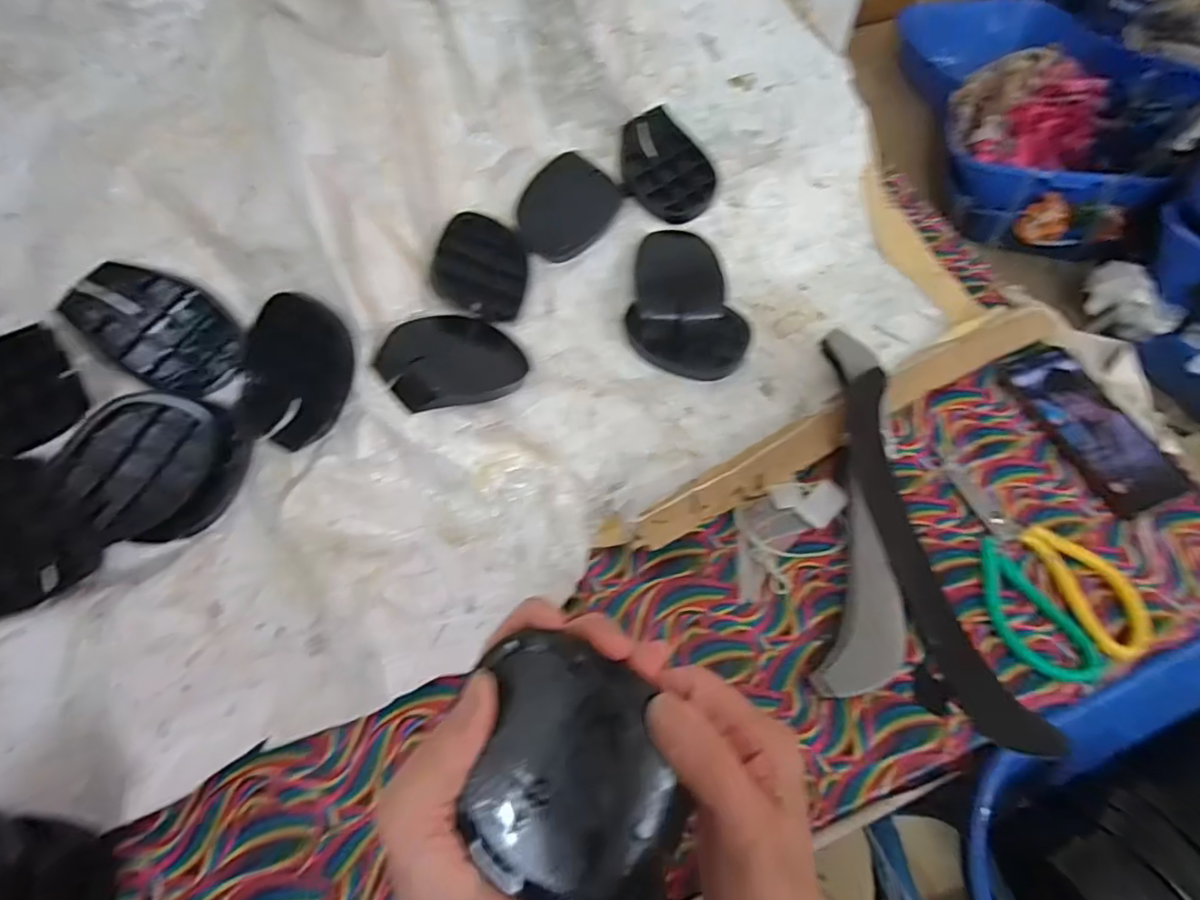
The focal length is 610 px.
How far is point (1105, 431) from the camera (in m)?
0.52
